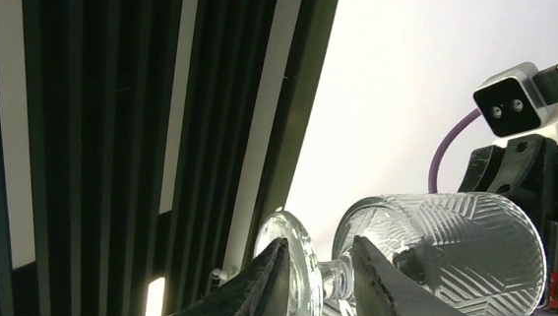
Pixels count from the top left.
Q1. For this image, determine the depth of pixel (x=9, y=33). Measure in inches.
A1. Approximately 56.9 inches.

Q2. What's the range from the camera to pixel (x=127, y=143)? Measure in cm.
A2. Approximately 208.0 centimeters.

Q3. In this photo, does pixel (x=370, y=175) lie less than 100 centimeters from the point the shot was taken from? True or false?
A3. True.

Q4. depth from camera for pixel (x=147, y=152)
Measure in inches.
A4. Approximately 88.4 inches.

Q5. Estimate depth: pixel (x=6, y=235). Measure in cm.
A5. Approximately 171.4 centimeters.

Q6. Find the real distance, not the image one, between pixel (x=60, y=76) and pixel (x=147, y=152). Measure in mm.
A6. Approximately 654 millimeters.

